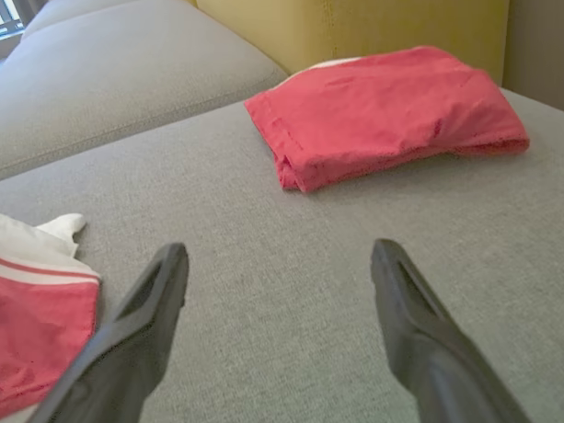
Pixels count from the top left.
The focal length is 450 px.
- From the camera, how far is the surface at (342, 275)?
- about 233 mm
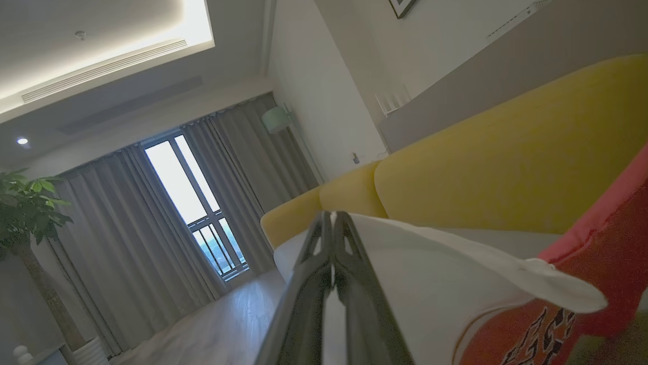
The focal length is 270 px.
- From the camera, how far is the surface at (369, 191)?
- about 1610 mm
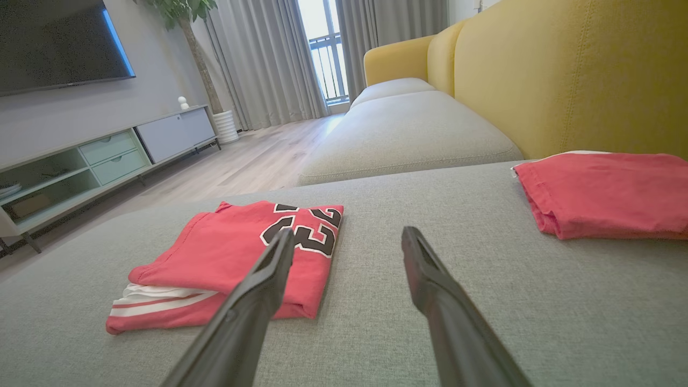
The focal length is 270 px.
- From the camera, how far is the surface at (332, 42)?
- about 3377 mm
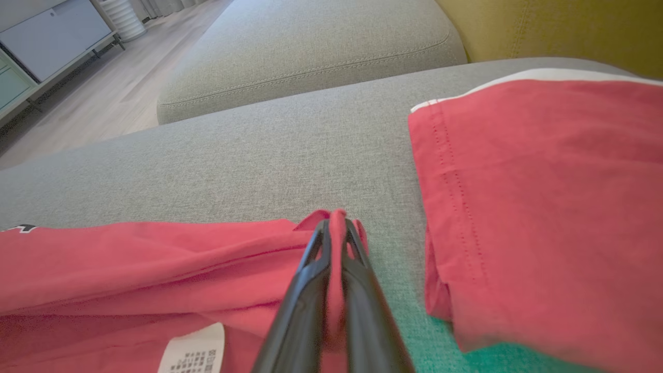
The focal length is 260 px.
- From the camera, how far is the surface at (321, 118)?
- about 223 mm
